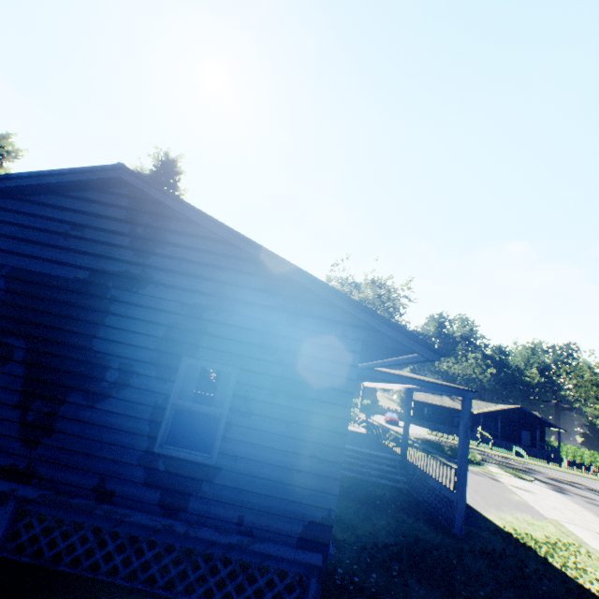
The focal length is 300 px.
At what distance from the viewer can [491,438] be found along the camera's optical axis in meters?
46.4

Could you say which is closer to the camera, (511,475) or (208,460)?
(208,460)

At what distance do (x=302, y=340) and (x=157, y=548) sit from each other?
4.00m

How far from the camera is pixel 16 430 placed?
16.4 feet

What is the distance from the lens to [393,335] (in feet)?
16.6

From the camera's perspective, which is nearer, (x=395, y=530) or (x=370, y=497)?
(x=395, y=530)

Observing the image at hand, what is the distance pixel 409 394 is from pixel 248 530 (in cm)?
1206

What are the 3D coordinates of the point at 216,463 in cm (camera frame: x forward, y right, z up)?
(497, -137, -273)

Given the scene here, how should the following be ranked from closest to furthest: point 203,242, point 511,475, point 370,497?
point 203,242 → point 370,497 → point 511,475

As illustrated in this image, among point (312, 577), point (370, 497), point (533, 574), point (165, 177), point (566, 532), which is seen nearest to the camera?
point (312, 577)

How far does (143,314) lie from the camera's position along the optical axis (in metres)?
5.55

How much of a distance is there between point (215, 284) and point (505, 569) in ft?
33.0

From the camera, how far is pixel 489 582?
6.92m

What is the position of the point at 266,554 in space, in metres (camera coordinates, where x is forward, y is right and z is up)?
(4.75, -0.53, -4.05)

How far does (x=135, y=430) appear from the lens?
199 inches

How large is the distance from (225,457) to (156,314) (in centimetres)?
279

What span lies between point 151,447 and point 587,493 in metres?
31.0

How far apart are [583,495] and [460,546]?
2027 centimetres

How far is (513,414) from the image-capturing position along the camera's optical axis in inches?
1836

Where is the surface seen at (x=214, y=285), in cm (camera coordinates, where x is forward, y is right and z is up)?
(573, -162, 26)

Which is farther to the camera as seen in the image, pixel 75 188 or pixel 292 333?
pixel 75 188

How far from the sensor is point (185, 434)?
1025cm

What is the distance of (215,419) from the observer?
14016mm
